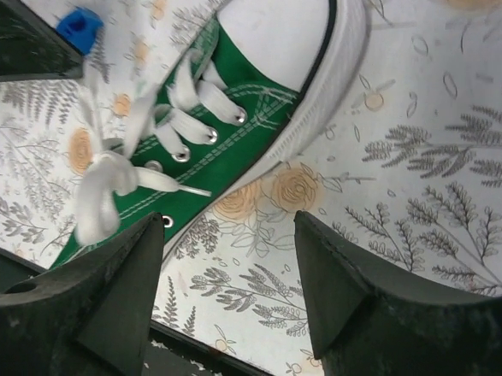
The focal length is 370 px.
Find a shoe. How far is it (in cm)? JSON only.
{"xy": [238, 111], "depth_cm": 17.6}
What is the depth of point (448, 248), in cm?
17.7
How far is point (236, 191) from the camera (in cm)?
23.6
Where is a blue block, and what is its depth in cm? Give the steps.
Pixel: (79, 26)
Edges: (68, 15), (95, 39)
Size in pixels = √((95 - 68)² + (39 - 15)²) = 36 px
Actual size ≈ 2.7 cm
Distance = focal length × actual size / size in pixels = 370 × 2.7 / 36 = 27.8 cm
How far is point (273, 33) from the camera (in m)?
0.175
